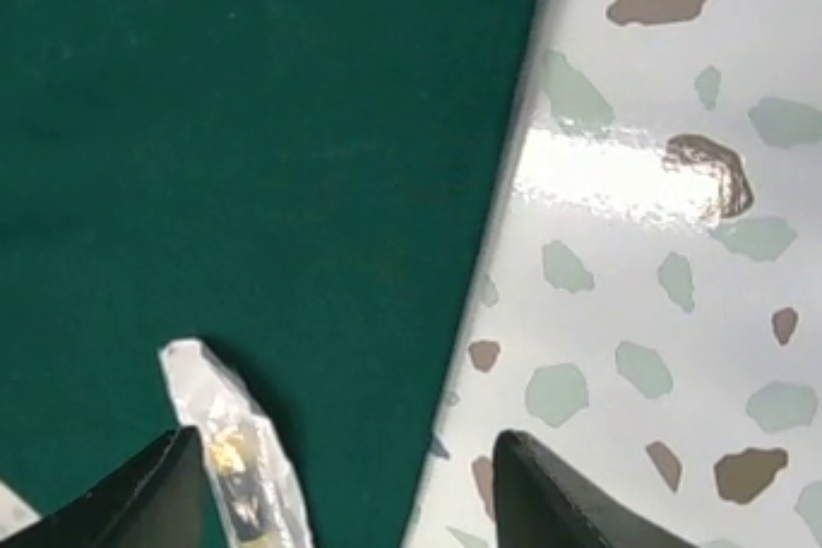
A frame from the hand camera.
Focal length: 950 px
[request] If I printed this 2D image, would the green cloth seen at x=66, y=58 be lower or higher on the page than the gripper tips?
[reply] Higher
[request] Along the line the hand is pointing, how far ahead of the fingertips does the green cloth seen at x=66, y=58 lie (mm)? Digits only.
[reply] 189
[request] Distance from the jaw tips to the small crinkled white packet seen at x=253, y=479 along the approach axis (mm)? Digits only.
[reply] 89
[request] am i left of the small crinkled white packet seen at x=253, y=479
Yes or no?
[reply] No
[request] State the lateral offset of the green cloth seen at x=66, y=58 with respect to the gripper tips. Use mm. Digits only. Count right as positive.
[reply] -95
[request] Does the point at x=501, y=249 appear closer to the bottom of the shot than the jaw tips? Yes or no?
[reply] No
